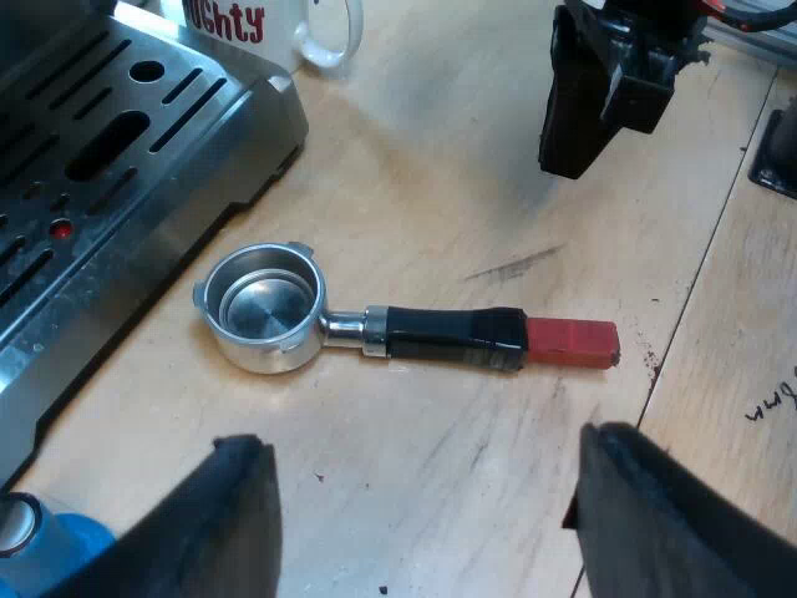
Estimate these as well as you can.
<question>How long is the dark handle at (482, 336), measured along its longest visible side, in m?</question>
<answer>0.070 m</answer>
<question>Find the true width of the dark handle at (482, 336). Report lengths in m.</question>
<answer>0.025 m</answer>
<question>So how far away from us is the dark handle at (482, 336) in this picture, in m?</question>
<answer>0.373 m</answer>
